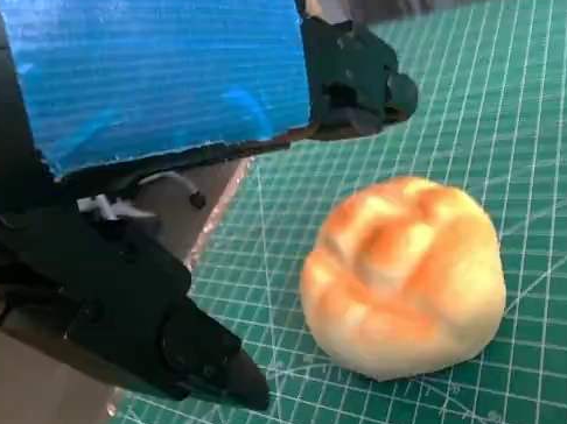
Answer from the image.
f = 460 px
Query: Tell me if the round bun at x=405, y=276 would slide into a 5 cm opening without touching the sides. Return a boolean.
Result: False
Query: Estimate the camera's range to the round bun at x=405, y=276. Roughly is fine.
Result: 0.15 m.
